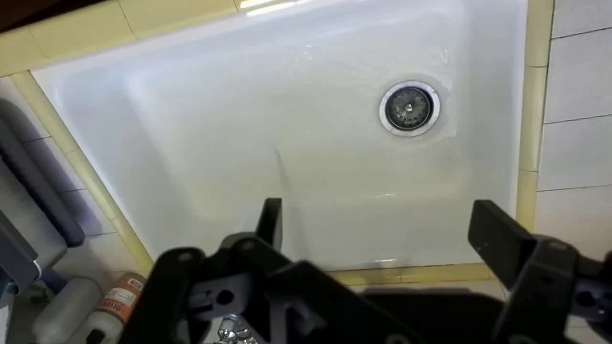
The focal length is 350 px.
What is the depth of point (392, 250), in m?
0.668
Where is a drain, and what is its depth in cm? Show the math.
Pixel: (409, 109)
Edge pixels: (379, 108), (439, 108)
Apparent span = 439 - 379 = 60 px
Physical span ≈ 10.8 cm
Distance from the camera = focal length × physical span / apparent span = 350 × 10.8 / 60 = 63.0 cm
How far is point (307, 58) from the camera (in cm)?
62.9
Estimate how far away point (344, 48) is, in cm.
61.1
